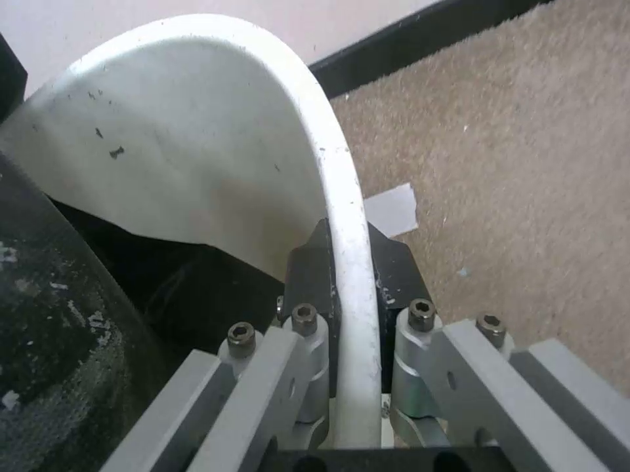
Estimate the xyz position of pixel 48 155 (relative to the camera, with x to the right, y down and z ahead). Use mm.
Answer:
(-177, -40, 209)

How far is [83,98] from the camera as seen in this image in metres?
0.192

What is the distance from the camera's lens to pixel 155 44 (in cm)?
16.7

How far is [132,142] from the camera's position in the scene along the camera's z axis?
0.210 meters

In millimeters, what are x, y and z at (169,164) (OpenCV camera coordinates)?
(-101, -37, 220)

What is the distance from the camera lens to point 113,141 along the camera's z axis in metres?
0.208

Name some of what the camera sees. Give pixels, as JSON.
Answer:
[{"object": "bag", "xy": [60, 315]}]

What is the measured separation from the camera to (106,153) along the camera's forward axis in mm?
212

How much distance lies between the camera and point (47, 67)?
0.423 m

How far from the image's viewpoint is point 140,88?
0.187 m

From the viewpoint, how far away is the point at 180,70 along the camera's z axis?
174 mm
